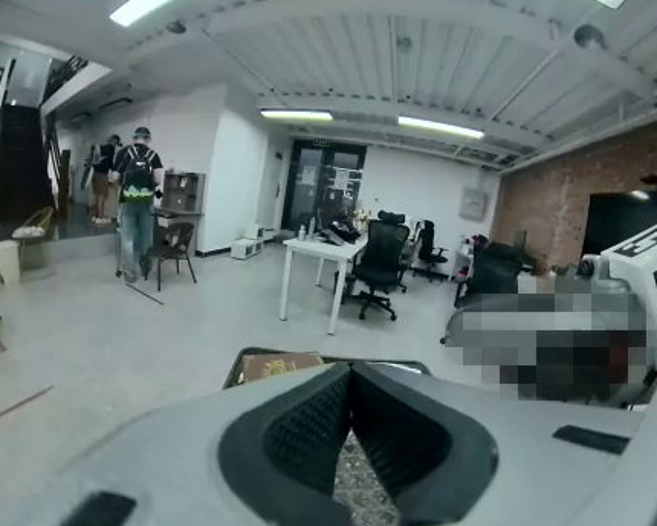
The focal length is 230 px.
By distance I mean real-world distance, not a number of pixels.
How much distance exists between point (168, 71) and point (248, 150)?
6.325 ft

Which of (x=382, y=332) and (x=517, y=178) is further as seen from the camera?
(x=517, y=178)

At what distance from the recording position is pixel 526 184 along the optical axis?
301.4cm

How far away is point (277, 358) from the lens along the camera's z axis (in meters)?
0.614

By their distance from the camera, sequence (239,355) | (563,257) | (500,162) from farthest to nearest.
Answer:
(500,162) > (563,257) > (239,355)

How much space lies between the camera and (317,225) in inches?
95.51

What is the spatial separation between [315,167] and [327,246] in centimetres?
355.2

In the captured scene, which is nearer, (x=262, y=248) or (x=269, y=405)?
(x=269, y=405)

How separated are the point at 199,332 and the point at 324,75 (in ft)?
11.275

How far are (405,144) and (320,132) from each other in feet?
6.093

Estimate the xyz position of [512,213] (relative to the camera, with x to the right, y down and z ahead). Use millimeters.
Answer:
(3295, -869, 3379)

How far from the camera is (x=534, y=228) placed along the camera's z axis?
2.671 metres

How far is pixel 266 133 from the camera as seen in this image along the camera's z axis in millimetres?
4355

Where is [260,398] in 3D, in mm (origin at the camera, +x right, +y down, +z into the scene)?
(-25, 50, 78)

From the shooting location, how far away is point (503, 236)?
141.92 inches

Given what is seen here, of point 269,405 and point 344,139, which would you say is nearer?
point 269,405

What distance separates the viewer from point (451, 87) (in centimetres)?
222.9

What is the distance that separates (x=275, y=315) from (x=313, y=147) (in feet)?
13.640

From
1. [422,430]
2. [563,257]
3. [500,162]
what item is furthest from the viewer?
[500,162]

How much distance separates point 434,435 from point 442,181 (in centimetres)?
515.6

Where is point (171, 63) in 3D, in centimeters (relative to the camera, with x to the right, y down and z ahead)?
(-234.6, -283.7, 236.0)

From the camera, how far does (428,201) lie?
4.457 m

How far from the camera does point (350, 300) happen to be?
290.4 centimetres
